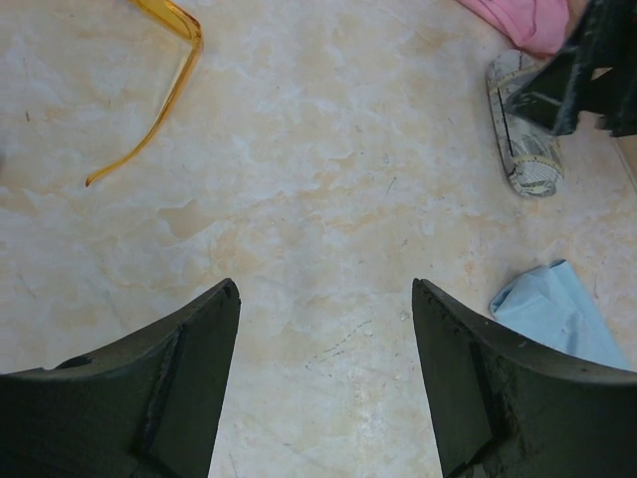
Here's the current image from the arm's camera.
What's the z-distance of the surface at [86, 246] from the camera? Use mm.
279 millimetres
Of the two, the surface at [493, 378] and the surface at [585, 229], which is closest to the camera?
the surface at [493, 378]
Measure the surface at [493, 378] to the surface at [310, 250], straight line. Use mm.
258 millimetres
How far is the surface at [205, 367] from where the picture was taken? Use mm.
108 millimetres
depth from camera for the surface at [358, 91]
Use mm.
374 millimetres
